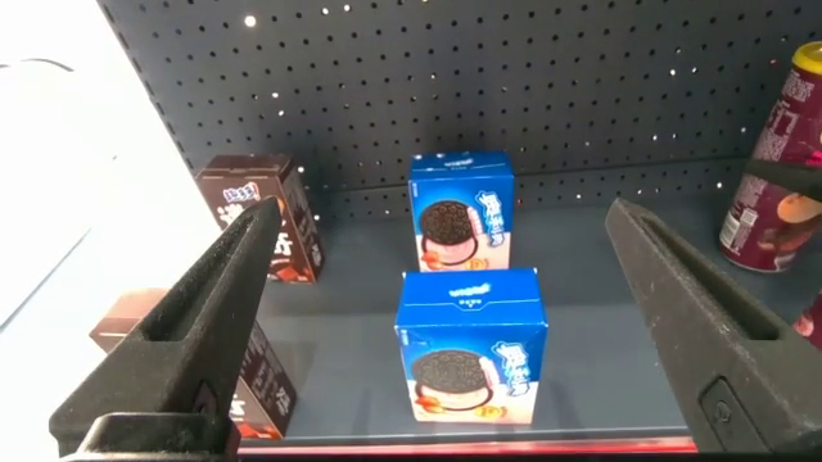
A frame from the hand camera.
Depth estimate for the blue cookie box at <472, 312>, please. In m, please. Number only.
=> 0.264
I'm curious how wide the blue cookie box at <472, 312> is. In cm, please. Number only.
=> 9.1
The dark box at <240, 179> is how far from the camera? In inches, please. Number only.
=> 16.7
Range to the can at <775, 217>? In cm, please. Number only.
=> 40.7
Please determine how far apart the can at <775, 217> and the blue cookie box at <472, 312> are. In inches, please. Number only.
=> 13.9
